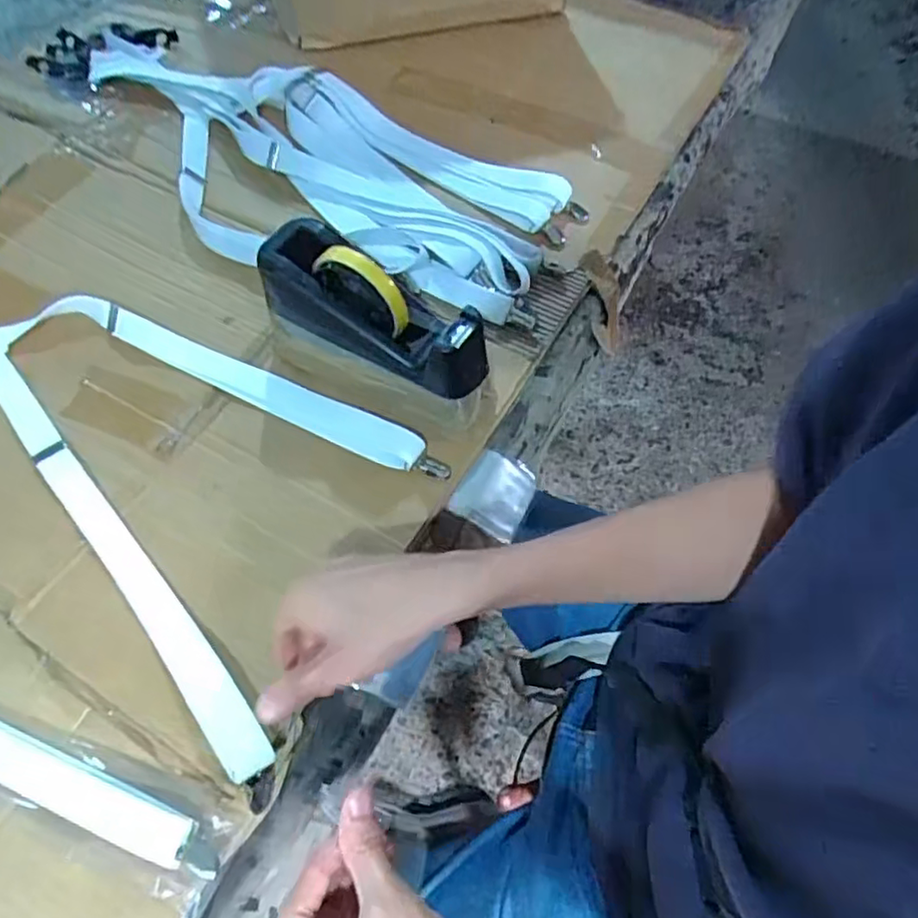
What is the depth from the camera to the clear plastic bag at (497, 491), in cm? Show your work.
Edges: (519, 460), (478, 528)
Real size across the view: about 6.6 cm
Size in pixels = sqrt((519 - 478)^2 + (528 - 460)^2) = 79 px
Focal length: about 640 px
Distance from the camera = focal length * real size / size in pixels = 640 * 6.6 / 79 = 53.5 cm
